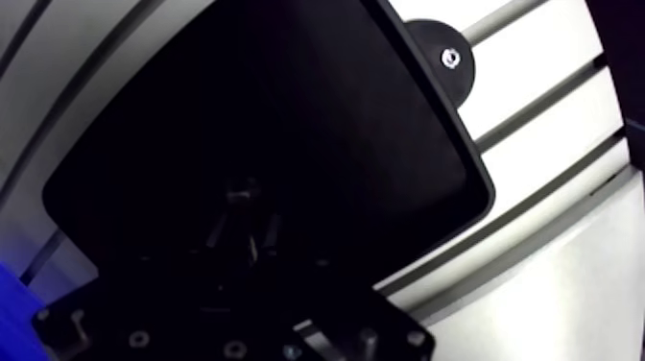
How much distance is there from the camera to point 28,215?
18.7cm

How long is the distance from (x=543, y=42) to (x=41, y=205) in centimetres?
30.0

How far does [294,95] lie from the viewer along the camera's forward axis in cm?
15.6

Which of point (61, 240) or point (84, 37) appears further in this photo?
point (61, 240)

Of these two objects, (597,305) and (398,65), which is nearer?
(398,65)

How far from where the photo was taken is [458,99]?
0.15m

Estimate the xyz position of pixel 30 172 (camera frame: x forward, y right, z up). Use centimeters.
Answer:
(17.4, -17.6, 1.1)

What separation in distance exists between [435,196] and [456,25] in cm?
8.4

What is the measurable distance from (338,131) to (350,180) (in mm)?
25

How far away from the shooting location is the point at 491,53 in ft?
0.49

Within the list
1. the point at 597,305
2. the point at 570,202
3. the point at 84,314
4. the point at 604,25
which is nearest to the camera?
the point at 84,314

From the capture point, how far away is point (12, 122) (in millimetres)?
159

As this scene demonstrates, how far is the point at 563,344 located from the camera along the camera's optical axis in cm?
23.1

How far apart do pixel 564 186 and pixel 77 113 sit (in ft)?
0.91

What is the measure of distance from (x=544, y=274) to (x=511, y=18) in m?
0.15

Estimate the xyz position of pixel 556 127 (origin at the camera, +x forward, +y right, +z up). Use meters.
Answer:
(0.167, 0.128, 0.034)

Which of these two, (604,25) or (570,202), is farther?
(570,202)

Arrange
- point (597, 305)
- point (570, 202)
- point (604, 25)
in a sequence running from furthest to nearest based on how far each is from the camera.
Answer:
1. point (597, 305)
2. point (570, 202)
3. point (604, 25)

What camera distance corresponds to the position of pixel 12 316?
0.622ft

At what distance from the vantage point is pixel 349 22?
142 millimetres

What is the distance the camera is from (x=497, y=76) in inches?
6.12

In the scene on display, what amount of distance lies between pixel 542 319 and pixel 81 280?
32.6 cm

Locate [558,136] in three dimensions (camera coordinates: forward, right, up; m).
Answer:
(0.169, 0.131, 0.029)
